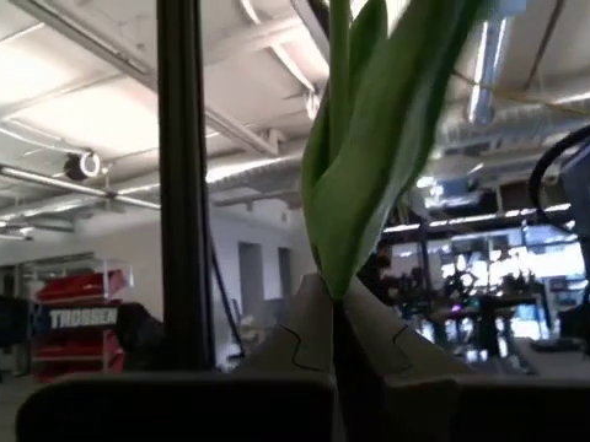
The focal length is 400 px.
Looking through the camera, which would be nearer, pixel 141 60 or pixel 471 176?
pixel 141 60

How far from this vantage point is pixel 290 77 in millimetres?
3678

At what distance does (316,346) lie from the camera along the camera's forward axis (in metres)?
0.067

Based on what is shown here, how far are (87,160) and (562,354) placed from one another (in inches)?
183.50

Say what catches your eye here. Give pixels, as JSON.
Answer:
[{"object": "green stem", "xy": [338, 184]}]

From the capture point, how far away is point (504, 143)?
15.032 ft

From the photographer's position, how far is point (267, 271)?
5.309 metres

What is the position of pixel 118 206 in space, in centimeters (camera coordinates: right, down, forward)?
(-228.9, -18.2, 514.4)

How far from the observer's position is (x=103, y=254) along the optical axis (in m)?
5.007

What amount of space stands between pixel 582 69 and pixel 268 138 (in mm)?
3244

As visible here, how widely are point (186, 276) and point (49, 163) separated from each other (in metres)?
4.979

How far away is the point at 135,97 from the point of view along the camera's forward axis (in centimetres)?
358.9

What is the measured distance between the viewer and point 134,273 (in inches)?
194.20

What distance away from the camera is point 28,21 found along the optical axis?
2.641 meters

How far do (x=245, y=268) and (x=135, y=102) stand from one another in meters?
2.510

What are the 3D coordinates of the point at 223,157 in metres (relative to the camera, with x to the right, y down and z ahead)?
(-0.892, -0.781, 4.936)

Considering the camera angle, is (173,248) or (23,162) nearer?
(173,248)

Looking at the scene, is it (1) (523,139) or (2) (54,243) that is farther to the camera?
(2) (54,243)
